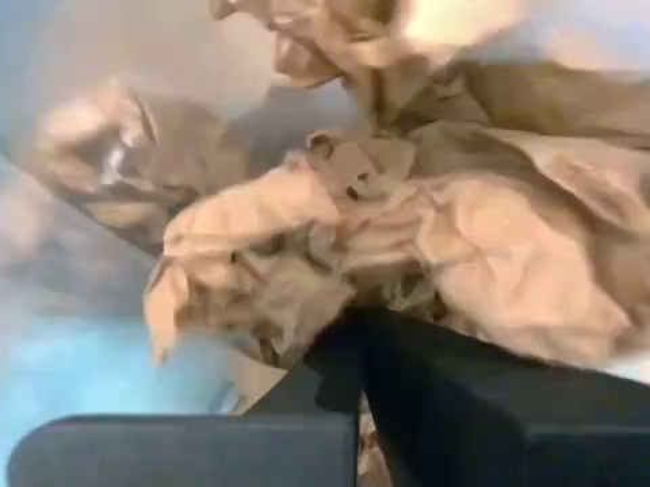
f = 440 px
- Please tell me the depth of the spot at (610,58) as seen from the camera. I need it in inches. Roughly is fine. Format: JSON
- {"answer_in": 9}
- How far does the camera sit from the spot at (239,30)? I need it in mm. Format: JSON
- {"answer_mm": 220}
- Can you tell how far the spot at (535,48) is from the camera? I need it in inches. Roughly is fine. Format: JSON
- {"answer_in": 9}
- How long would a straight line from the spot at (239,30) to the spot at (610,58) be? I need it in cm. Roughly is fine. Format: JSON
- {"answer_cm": 20}
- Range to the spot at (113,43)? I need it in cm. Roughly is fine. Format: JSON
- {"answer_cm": 22}
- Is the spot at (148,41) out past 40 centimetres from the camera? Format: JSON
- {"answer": false}
